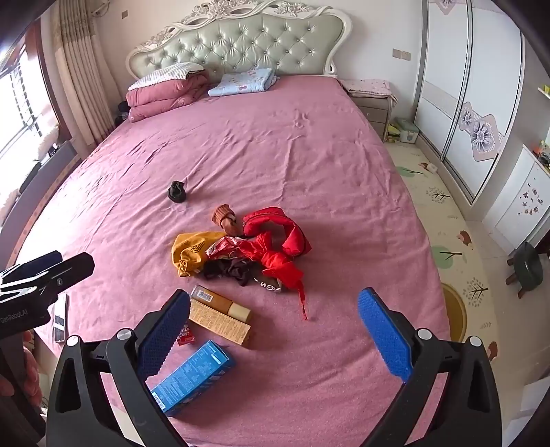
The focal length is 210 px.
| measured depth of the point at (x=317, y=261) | 0.411m |
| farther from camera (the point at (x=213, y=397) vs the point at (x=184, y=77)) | the point at (x=184, y=77) |
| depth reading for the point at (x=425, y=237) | 0.433m |
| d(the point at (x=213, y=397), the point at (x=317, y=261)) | 0.322m |
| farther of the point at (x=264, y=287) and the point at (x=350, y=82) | the point at (x=350, y=82) |
